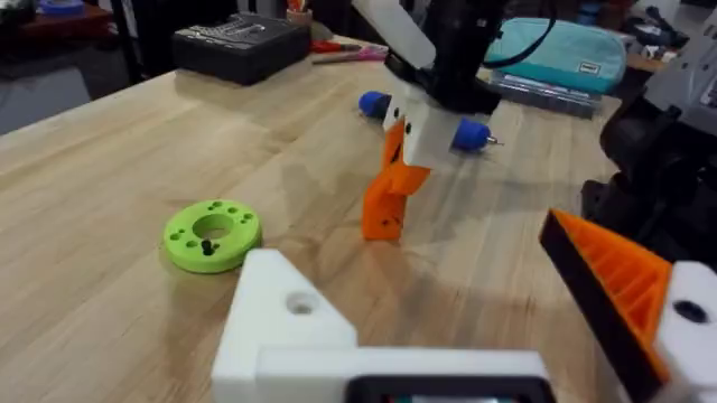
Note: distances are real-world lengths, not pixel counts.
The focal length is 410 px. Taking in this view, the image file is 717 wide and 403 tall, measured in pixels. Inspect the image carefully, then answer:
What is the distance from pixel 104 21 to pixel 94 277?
4.447 ft

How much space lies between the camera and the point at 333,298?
14.19 inches

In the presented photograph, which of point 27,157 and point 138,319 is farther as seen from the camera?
point 27,157

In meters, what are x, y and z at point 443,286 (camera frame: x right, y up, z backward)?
(0.082, -0.075, -0.383)

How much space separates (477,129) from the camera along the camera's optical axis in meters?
0.567

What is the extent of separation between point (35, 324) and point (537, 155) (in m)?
0.617

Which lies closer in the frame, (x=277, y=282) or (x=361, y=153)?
(x=277, y=282)

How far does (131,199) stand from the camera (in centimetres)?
44.3

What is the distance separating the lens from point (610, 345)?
0.123 m

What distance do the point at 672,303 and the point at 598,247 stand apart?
0.031m

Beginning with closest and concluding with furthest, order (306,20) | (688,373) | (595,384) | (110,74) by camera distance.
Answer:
1. (688,373)
2. (595,384)
3. (306,20)
4. (110,74)

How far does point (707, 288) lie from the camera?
0.112 metres

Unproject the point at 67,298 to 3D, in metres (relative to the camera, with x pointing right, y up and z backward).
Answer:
(-0.238, -0.077, -0.337)

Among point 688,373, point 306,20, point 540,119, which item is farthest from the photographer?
point 306,20

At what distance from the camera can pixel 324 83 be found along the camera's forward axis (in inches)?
29.58

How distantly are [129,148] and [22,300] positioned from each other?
245 mm

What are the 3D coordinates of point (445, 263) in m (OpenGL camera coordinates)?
(0.090, -0.058, -0.408)

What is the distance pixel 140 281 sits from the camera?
357 millimetres

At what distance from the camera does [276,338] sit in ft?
0.317

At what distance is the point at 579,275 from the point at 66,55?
5.323 feet

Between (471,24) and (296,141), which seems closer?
(471,24)

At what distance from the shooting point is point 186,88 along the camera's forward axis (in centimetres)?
68.2

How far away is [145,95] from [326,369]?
2.248 feet
